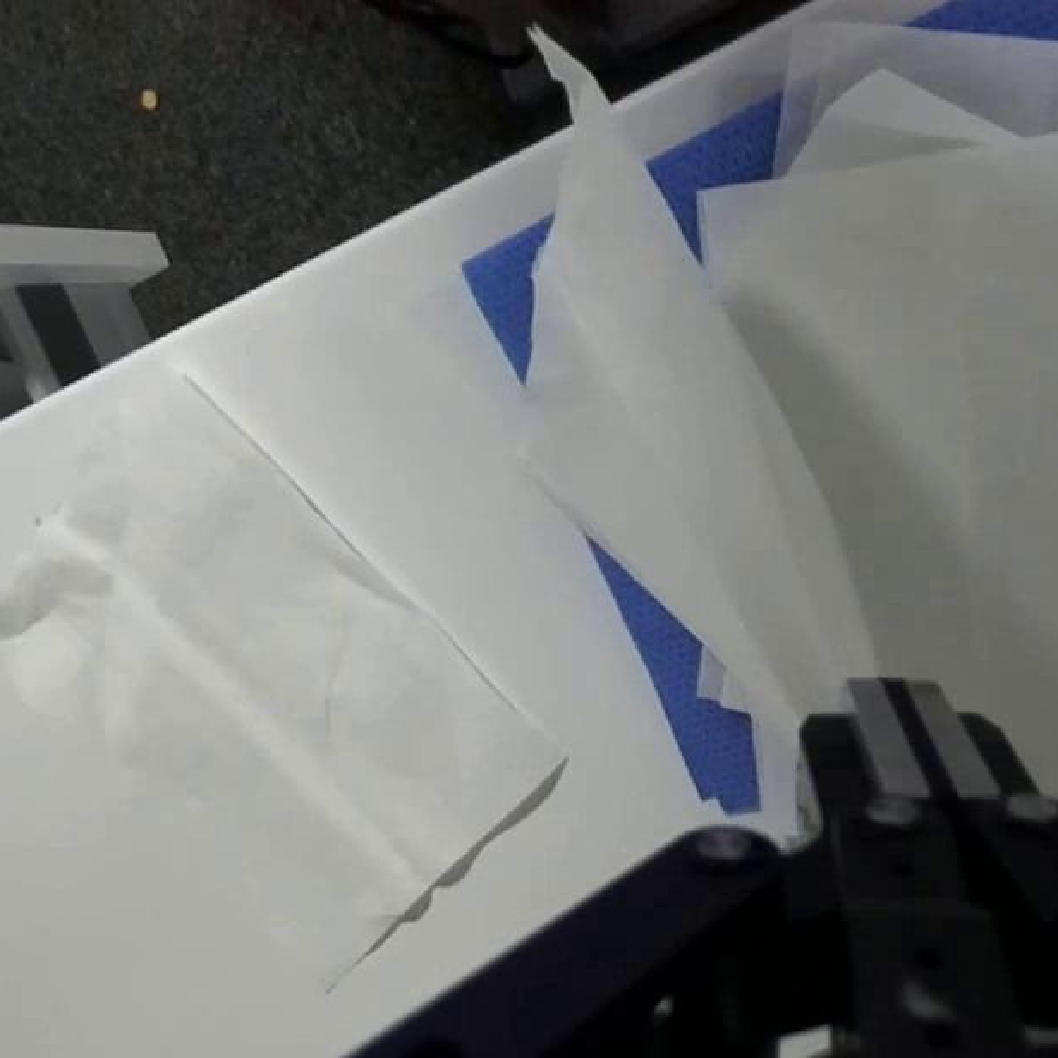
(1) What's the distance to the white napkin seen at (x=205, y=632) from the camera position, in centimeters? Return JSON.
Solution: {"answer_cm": 42.9}
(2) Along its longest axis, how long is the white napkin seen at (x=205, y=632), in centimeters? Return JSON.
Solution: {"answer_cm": 19.4}
